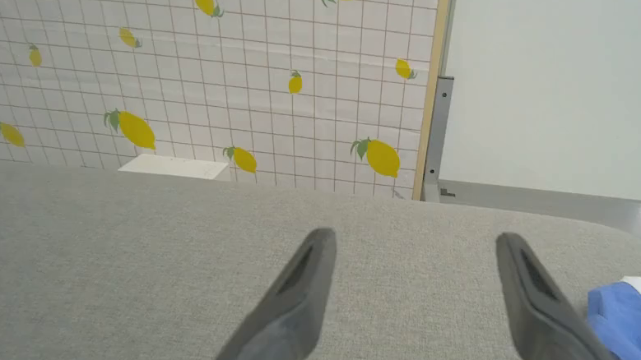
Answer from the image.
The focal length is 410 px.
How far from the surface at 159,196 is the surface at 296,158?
0.577 meters

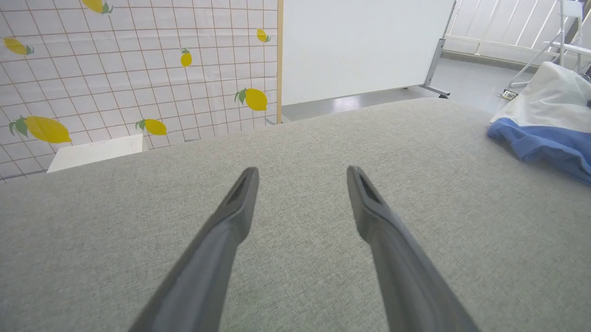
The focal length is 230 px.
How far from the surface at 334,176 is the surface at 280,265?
0.111 meters

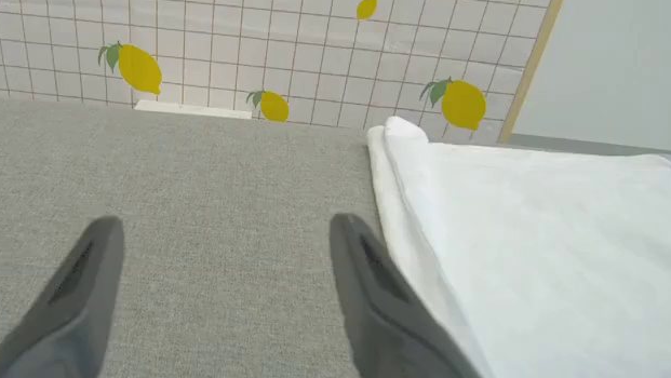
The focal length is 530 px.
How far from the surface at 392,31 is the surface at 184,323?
0.784 meters

